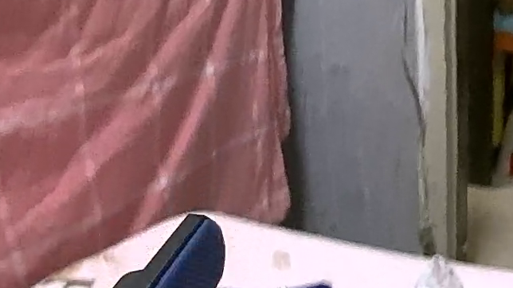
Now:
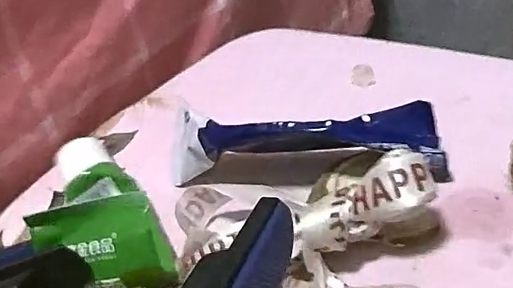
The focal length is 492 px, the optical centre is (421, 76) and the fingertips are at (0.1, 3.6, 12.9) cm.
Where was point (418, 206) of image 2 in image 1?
out of view
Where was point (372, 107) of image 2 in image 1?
[287, 285]
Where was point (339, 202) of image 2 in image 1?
out of view
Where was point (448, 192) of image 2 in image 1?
out of view
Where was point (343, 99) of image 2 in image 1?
[266, 277]
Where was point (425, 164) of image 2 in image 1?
out of view
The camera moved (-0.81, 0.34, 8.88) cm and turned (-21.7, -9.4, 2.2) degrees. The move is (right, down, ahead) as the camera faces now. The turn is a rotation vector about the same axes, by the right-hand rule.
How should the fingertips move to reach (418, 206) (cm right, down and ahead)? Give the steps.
Same point in image 1: out of view, so can't triangulate
Depth ≈ 17.5 cm
Right of the camera = (x − centre x) × depth ÷ focal length = (418 − 421) × 17.5 ÷ 492 = -0.1 cm
Down from the camera = (y − centre y) × depth ÷ focal length = (206 − 76) × 17.5 ÷ 492 = 4.6 cm
Offset = (right, down, depth) − fingertips = (-0.1, 4.6, 17.5) − (0.1, 3.6, 12.9) = (-0.2, 1.0, 4.6) cm
Between the fingers? no
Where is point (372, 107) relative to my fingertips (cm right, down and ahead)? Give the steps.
Same point in image 1: (287, 285)
Lens distortion: too large to triangulate
Depth ≈ 28.0 cm
Right of the camera = (x − centre x) × depth ÷ focal length = (372 − 421) × 28.0 ÷ 492 = -2.8 cm
Down from the camera = (y − centre y) × depth ÷ focal length = (107 − 76) × 28.0 ÷ 492 = 1.8 cm
Offset = (right, down, depth) − fingertips = (-2.8, 1.8, 28.0) − (0.1, 3.6, 12.9) = (-2.9, -1.8, 15.1) cm
Between the fingers? no
